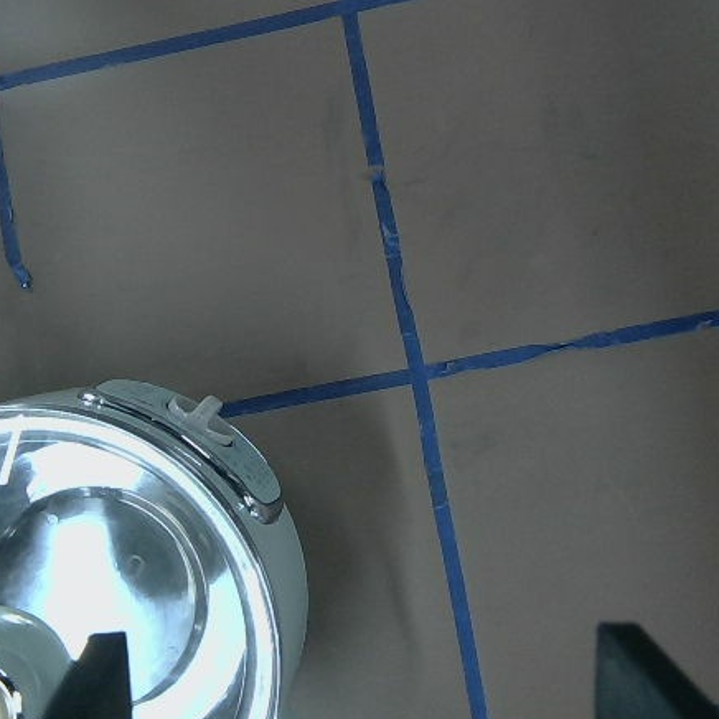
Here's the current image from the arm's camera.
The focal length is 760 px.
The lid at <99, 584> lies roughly 33.0 cm from the fingertips.
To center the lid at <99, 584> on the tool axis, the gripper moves 13.2 cm left and 9.8 cm down.
